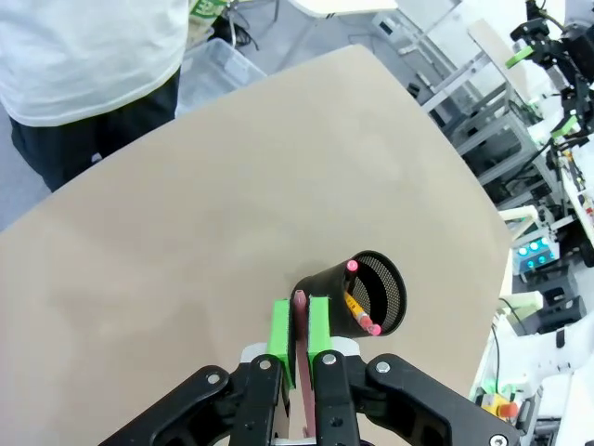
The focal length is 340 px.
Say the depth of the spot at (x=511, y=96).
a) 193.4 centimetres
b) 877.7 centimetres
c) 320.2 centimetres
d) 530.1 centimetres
a)
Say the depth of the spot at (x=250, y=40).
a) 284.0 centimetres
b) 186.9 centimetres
b)
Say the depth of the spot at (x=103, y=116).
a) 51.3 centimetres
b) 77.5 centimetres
a)
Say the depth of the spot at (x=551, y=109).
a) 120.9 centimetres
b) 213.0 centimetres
b)
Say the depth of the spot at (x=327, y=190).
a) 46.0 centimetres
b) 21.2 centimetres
a)
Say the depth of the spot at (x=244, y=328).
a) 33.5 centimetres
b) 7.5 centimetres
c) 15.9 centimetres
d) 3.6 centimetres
a)
